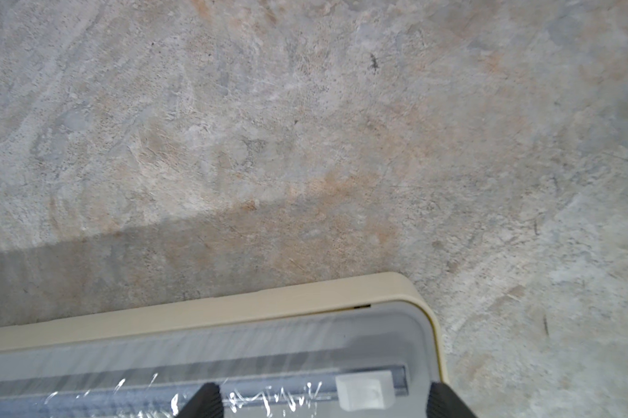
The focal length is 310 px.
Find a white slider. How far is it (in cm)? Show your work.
Position in the image: (361, 391)
Edges: (337, 393), (394, 388)
Apparent span = sqrt((394 - 337)^2 + (393 - 388)^2) = 57 px
Actual span ≈ 2.1 cm
Depth = focal length * actual span / apparent span = 310 * 2.1 / 57 = 11.4 cm
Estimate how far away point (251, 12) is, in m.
0.188
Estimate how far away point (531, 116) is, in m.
0.163
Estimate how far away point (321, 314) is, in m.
0.122
